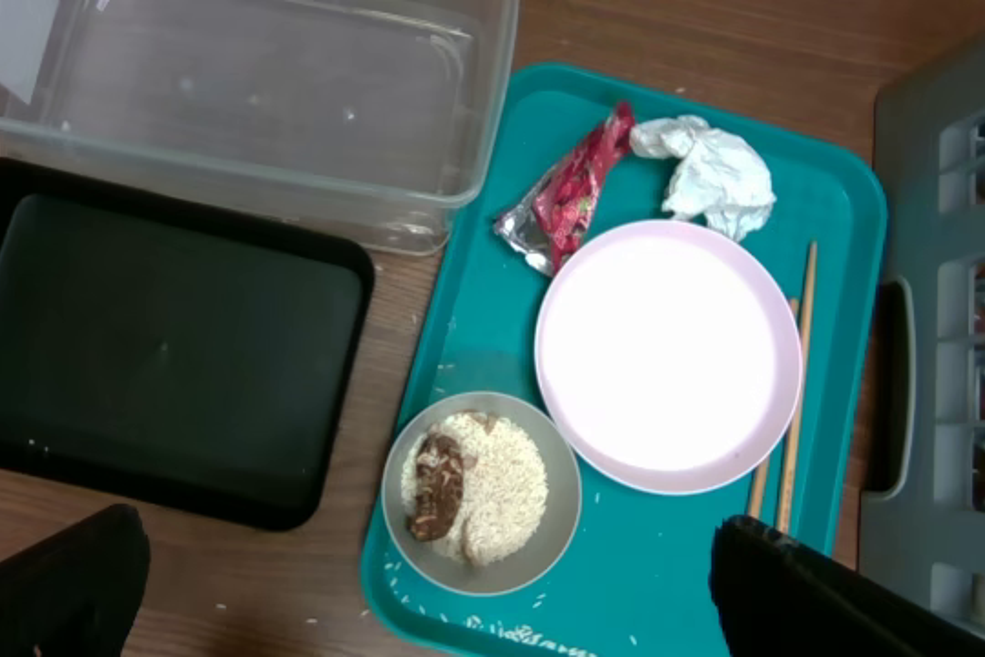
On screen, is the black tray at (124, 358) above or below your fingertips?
Above
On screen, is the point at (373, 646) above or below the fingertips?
Below
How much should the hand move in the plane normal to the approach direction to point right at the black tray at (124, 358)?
20.6 cm to the left, 11.8 cm down
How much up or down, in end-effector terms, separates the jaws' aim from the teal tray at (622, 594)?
25.9 cm down
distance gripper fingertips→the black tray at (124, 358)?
36.3 cm
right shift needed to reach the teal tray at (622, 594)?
Yes
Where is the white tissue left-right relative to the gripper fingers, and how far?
19.4 cm to the right
